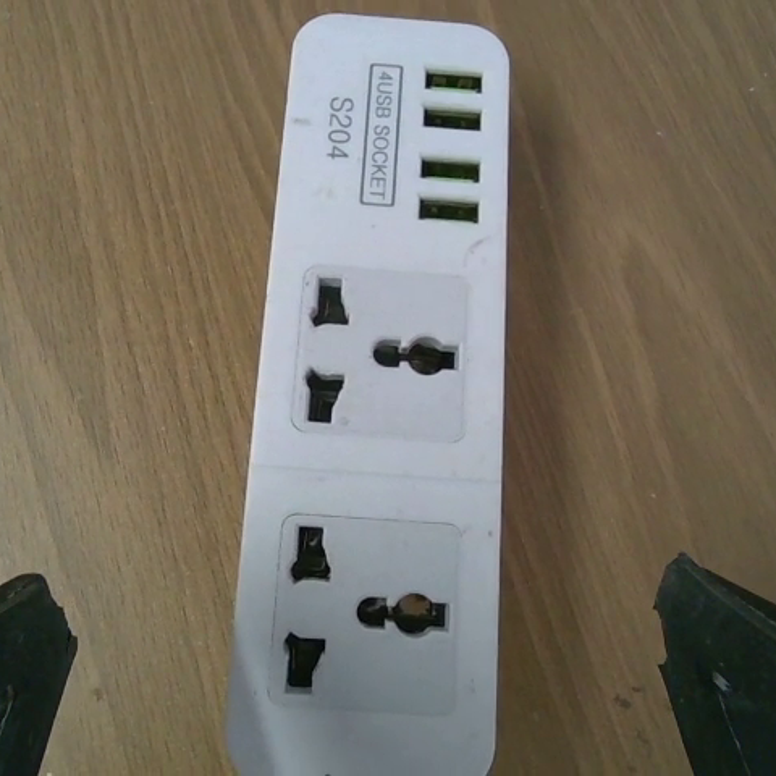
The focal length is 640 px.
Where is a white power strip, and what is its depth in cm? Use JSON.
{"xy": [366, 666], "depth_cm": 11.4}
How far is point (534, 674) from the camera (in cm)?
14.3
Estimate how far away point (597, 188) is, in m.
0.17
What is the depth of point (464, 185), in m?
0.13
